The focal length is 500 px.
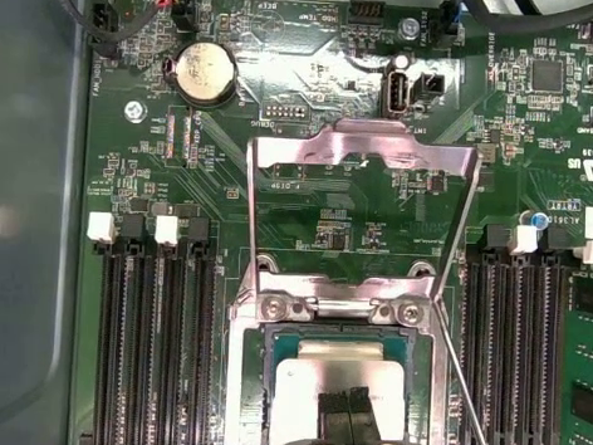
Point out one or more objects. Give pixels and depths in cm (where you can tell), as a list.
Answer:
- thin wire locking lever [462, 385]
- cpu cover [363, 145]: 12.9 cm

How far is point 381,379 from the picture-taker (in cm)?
16.5

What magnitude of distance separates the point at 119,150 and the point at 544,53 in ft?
0.512

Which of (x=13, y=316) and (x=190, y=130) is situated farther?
(x=190, y=130)

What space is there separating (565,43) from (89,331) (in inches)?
7.76

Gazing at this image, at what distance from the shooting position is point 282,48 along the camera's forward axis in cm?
17.5

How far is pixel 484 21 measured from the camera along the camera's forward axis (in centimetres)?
15.9

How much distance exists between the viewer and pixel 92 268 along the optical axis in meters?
0.170

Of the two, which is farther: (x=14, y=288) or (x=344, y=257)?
(x=344, y=257)

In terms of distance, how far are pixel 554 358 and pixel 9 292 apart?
0.172 metres

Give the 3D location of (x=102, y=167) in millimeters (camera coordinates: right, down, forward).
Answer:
(-67, -19, 173)

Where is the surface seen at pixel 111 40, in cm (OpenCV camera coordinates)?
(-5.9, -5.8, 16.0)

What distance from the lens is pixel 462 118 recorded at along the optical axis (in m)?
0.176

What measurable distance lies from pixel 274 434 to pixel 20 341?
82 mm

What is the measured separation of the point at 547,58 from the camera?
17.7 centimetres

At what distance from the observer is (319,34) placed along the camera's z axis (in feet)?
0.575

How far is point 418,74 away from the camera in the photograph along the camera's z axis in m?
0.175
